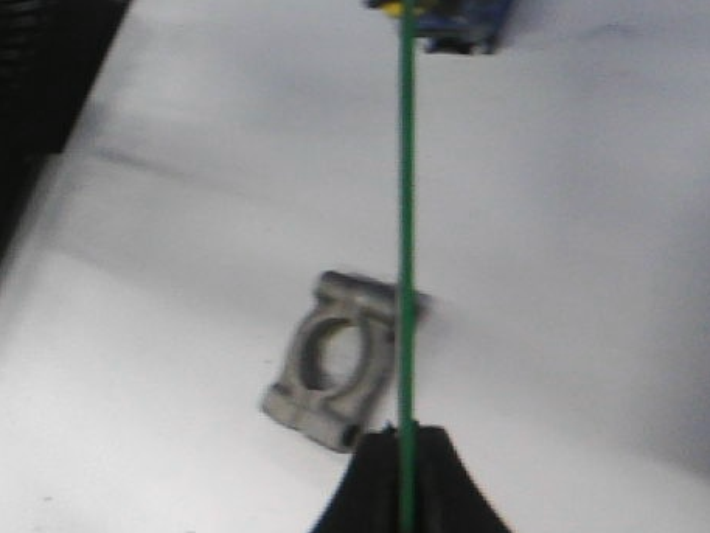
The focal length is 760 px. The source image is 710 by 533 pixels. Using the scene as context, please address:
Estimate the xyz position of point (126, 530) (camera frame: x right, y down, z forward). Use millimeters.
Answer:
(-80, 93, 272)

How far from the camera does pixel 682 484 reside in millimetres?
165

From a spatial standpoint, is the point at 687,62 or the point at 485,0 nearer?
the point at 687,62

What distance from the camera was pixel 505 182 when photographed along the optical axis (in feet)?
0.703

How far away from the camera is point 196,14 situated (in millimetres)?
321

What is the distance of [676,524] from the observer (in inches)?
6.42

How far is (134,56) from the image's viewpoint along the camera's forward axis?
344 mm

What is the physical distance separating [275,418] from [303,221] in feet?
0.216

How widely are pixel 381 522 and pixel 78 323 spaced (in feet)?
0.871

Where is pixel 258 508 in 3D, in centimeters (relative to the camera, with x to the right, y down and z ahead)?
(-3.0, 7.5, 23.7)

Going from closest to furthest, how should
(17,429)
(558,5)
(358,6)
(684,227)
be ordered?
(684,227) < (558,5) < (358,6) < (17,429)

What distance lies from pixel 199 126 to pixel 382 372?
0.137 m

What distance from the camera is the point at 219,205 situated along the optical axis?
0.286m

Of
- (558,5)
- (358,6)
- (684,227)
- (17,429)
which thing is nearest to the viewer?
(684,227)

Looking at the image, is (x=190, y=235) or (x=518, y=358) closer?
(x=518, y=358)

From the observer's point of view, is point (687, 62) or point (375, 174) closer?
point (687, 62)

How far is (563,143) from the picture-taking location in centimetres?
20.6

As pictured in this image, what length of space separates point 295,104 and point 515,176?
3.74 inches

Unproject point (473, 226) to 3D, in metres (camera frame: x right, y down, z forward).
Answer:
(0.034, -0.012, 0.217)

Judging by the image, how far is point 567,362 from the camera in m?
0.188

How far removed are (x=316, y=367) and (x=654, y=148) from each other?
11.8 cm

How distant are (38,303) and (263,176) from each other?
137 millimetres

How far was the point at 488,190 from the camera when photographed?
0.217m
